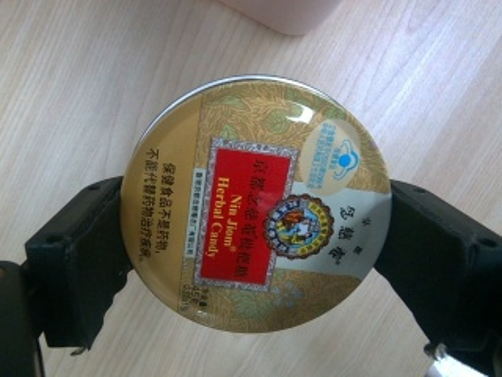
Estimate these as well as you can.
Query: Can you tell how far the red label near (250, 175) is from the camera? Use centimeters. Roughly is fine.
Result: 8 centimeters
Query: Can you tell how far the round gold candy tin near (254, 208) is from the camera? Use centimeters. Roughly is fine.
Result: 8 centimeters
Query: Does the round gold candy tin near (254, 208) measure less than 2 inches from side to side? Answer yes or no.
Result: No
